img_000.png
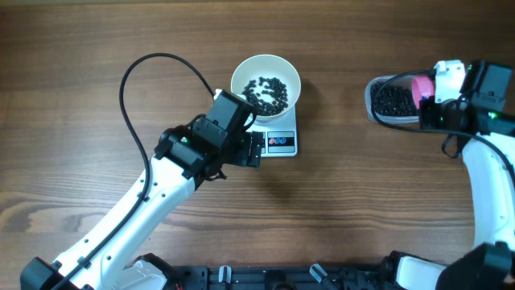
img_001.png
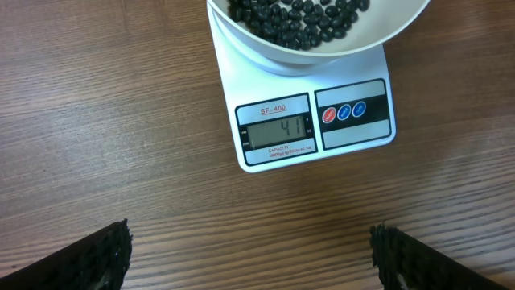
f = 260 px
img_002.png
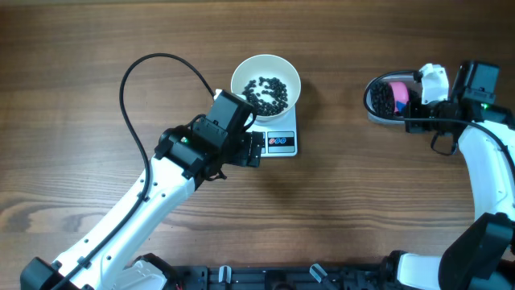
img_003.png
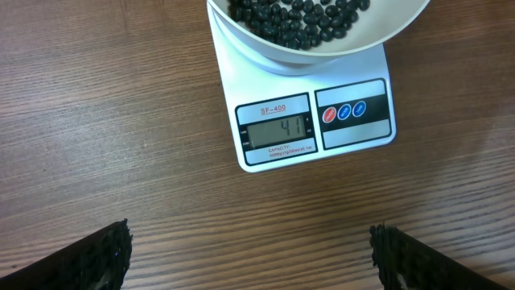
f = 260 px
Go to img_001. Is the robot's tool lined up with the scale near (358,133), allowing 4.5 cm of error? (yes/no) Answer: No.
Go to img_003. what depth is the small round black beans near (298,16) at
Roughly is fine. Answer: 21 cm.
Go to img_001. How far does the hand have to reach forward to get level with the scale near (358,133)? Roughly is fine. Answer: 15 cm.
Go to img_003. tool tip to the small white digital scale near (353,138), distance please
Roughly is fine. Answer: 18 cm.
